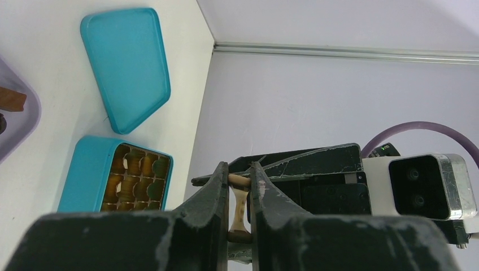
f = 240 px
Estimate the straight-line distance from the gripper tips to the teal lid at (120,32). Answer in cm. A rough figure will do. Tell me briefly. Answer: That's about 36 centimetres.
How far are the pincers' tips from the purple tray at (22,121), in cm? A rough figure will do. Tell me briefly. Answer: Estimated at 26 centimetres.
